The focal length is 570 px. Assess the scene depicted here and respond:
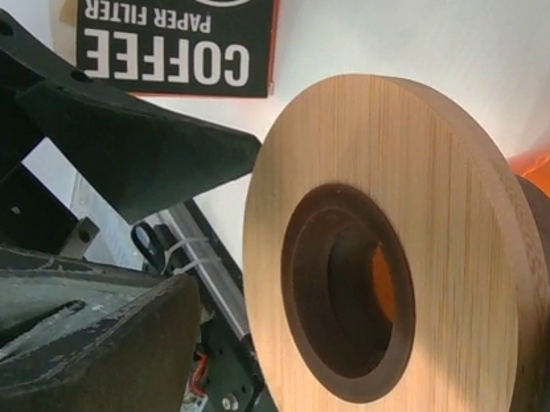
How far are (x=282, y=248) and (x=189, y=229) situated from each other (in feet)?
1.183

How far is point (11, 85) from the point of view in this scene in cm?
23.7

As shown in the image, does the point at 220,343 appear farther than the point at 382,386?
Yes

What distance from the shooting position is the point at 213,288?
495mm

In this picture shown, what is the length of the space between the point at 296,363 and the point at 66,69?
149 mm

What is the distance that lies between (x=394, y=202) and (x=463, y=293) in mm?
29

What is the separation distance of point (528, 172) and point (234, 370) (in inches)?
12.08

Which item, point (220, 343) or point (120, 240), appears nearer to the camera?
point (220, 343)

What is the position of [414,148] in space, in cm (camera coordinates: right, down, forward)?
(3.3, -1.4, 13.3)

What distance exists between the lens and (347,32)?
35.0 cm

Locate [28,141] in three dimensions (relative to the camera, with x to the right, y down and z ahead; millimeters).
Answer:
(-95, -25, 242)

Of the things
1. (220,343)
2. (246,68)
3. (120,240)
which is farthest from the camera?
(120,240)

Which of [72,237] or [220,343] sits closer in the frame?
[72,237]

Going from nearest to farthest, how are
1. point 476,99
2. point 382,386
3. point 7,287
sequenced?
point 382,386, point 7,287, point 476,99

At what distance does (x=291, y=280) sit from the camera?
17.8cm

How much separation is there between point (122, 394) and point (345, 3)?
0.982 feet

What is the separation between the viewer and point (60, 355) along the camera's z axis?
9.6 centimetres

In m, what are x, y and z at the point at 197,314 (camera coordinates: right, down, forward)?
(-0.019, 0.028, 0.151)

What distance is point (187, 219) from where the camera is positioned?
1.769 feet

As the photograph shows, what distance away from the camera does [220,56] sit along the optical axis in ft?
1.263

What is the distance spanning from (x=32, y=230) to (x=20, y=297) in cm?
7.3

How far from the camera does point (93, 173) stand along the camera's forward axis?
251 millimetres

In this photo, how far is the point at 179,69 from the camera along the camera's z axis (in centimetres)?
37.2
